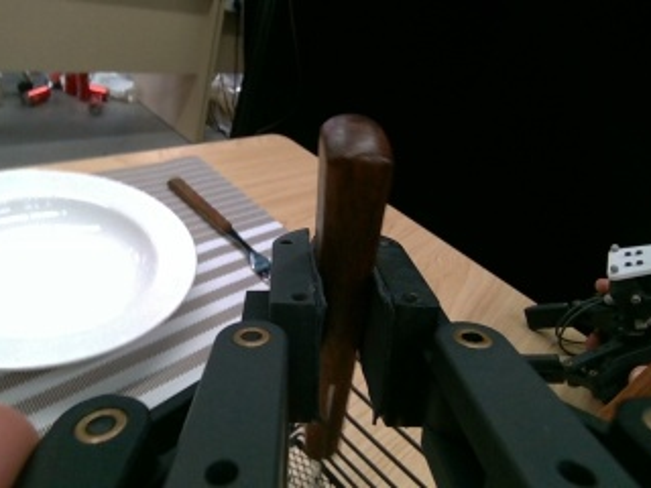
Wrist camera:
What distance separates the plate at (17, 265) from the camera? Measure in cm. 31.7 centimeters
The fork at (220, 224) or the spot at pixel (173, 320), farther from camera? The fork at (220, 224)
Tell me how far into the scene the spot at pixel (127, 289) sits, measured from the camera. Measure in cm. 33.1 centimeters
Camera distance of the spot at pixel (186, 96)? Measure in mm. 1974 millimeters
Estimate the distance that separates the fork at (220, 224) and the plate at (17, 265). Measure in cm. 17.6 centimeters
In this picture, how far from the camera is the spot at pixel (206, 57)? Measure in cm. 181.3 centimeters
